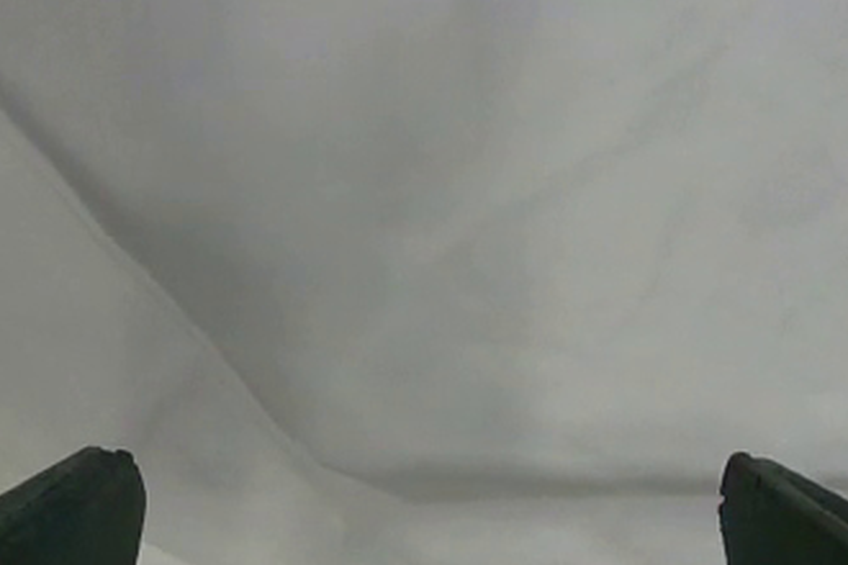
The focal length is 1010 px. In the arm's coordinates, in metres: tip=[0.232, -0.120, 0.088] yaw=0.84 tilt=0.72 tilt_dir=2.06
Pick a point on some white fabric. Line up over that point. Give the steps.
White fabric: pixel (594, 114)
Going straight down, the gripper lands at: (332, 369)
Offset right in the image: about 0.059 m
Offset up in the image: about 0.054 m
Image right, in the arm's axes = (cos(yaw), sin(yaw)) = (cos(0.84), sin(0.84)) = (0.667, 0.745)
Image up, in the arm's axes = (-sin(yaw), cos(yaw)) = (-0.745, 0.667)
Move = offset right * image right + offset up * image up = 0.059 * (0.667, 0.745) + 0.054 * (-0.745, 0.667) = (-0.001, 0.080) m
Goal = tip + move = (0.232, -0.120) + (-0.001, 0.080) = (0.231, -0.040) m
Length of the move = sqrt((-0.001)^2 + 0.080^2) = 0.080 m
Lined up before the move (within 0.02 m)? 0.080 >= 0.02, so no
